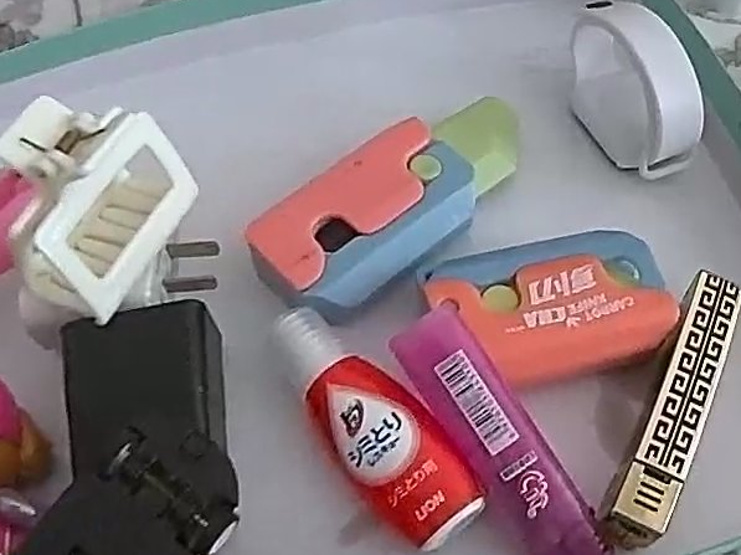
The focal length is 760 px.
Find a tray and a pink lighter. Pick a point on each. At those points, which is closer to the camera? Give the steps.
Tray: at (272, 76), depth ≈ 27.8 cm
Pink lighter: at (438, 350), depth ≈ 18.9 cm
Depths: 18.9 < 27.8
Answer: pink lighter
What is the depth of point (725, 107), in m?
0.234
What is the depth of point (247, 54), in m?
0.285
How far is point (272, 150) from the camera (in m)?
0.262
